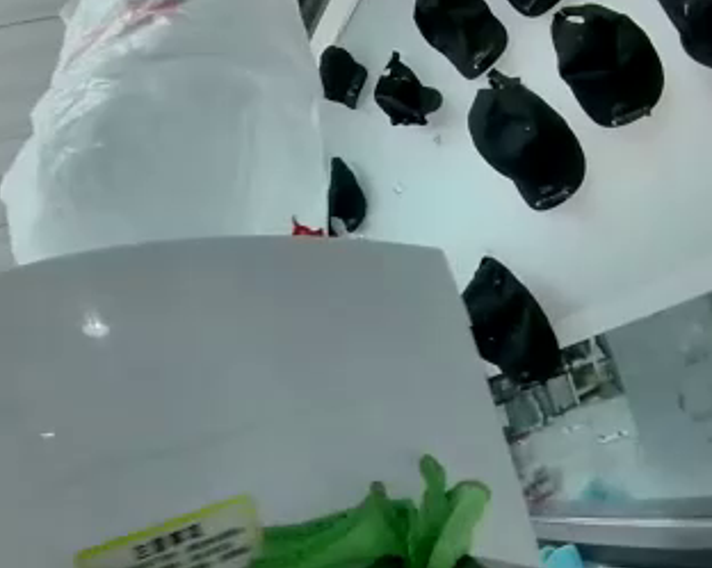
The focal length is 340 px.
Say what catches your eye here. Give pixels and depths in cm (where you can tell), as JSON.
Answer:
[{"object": "small yellow printed label", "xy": [165, 553], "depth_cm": 7.8}, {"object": "white box-shaped water dispenser", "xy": [147, 432]}]

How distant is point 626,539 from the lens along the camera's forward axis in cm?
33.1

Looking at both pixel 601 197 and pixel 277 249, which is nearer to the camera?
pixel 277 249

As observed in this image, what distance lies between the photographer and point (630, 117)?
0.398 metres

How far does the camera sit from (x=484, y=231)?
675 mm

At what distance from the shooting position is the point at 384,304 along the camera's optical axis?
158 millimetres

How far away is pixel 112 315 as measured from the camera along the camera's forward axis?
0.108 m

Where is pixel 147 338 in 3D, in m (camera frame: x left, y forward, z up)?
(0.069, 0.109, -0.014)

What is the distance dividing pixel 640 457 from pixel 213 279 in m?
0.749

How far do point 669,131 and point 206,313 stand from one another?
0.573 meters

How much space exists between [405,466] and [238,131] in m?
0.219

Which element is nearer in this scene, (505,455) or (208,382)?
(208,382)

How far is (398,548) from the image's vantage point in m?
0.082

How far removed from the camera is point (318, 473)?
0.357 feet

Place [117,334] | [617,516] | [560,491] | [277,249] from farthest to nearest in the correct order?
[560,491] > [617,516] > [277,249] > [117,334]

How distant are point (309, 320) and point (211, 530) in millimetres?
82

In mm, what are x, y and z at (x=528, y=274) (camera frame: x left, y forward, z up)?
(-307, 586, 29)

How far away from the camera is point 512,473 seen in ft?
0.470
